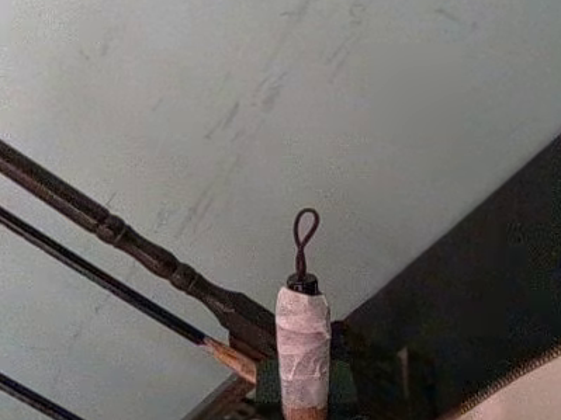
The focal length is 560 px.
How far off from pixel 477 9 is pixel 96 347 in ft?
1.52

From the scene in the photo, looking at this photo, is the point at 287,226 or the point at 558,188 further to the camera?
the point at 287,226

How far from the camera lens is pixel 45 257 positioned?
500 mm

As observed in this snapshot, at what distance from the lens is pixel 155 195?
1.452ft

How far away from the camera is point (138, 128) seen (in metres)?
0.41

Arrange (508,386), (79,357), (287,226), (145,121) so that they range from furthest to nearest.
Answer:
(79,357)
(287,226)
(145,121)
(508,386)

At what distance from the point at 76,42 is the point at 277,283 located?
24.5 cm

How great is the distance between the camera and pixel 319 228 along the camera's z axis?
1.431 ft

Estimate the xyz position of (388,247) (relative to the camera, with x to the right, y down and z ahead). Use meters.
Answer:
(0.085, 0.030, 0.437)

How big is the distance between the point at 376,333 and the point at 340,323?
0.11 meters

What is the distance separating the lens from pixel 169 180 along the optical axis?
1.419 ft

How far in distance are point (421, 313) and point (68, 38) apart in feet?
1.01

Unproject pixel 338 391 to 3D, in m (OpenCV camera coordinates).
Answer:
(0.015, 0.048, 0.146)

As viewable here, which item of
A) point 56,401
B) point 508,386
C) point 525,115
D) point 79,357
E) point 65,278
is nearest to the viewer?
point 508,386

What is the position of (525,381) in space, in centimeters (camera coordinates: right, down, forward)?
(11.7, 8.2, 26.5)

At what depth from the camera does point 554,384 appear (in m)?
0.25

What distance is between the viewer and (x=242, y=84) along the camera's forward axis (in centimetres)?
37.9

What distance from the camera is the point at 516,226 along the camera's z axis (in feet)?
1.13

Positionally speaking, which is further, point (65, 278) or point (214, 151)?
point (65, 278)

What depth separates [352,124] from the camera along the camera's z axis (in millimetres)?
383

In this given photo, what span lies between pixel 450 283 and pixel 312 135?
0.14m

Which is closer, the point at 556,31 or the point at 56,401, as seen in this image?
the point at 556,31

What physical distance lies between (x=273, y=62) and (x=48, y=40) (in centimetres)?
15.9
